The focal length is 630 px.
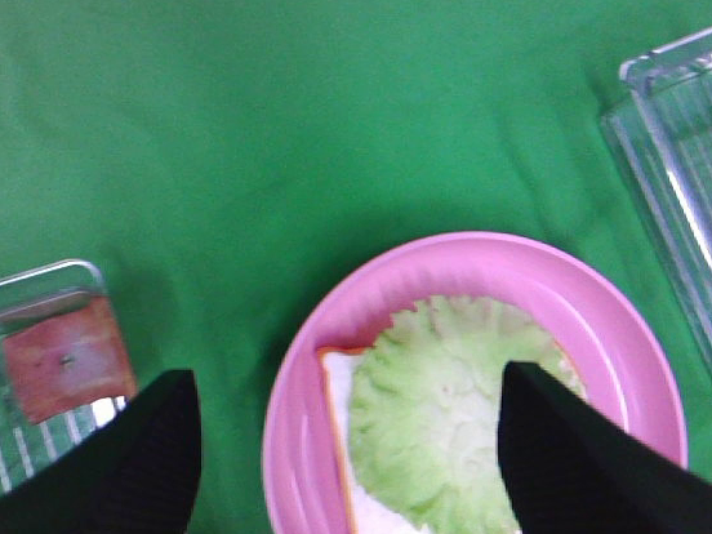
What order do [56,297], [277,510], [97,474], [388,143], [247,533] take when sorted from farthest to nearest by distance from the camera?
[388,143] → [247,533] → [277,510] → [56,297] → [97,474]

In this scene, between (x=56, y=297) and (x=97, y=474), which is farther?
(x=56, y=297)

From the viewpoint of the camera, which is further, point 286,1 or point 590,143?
point 590,143

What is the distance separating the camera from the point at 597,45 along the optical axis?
1.210ft

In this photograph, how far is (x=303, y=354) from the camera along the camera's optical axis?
11.72 inches

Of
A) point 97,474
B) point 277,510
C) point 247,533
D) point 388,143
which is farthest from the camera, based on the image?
point 388,143

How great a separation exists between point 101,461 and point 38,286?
19.8cm

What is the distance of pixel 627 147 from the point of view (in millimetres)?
367

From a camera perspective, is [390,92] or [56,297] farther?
[390,92]

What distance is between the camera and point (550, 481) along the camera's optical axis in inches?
3.89

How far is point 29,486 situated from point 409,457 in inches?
9.41

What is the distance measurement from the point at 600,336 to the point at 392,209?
127 millimetres

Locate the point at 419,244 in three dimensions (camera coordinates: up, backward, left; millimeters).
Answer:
(11, -301, -30)

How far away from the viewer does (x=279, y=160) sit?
326 mm

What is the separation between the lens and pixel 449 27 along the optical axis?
1.150ft

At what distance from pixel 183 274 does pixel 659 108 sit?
0.934 ft

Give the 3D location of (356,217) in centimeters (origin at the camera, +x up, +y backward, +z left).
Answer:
(2.6, -33.2, 0.0)

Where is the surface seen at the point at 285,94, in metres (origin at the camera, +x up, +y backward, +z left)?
(0.090, -0.329, 0.037)

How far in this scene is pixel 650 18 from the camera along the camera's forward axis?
14.87 inches

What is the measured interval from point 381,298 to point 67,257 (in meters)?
0.15

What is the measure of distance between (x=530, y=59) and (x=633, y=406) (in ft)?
0.65

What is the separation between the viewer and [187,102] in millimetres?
318

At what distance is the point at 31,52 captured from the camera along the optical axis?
0.999ft
